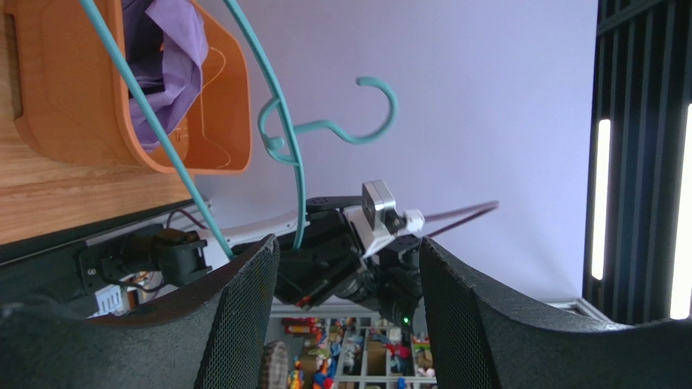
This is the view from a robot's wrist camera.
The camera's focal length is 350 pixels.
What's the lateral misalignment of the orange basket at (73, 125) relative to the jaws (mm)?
Around 334 mm left.
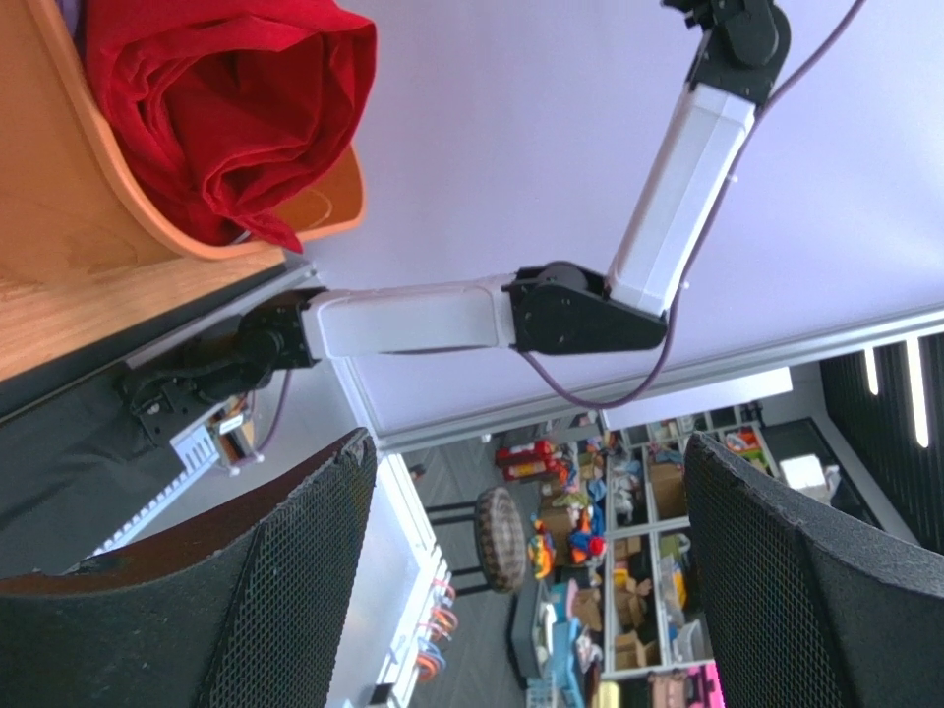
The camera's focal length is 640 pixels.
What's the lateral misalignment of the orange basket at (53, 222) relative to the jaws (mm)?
Around 316 mm left.
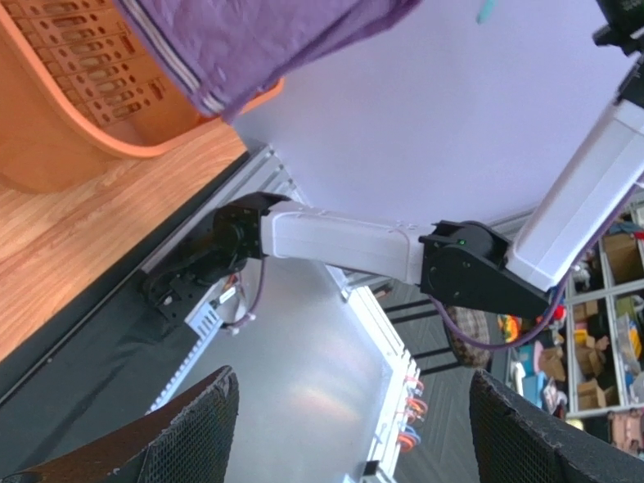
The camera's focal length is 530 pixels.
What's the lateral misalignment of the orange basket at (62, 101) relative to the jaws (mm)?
Around 230 mm left.
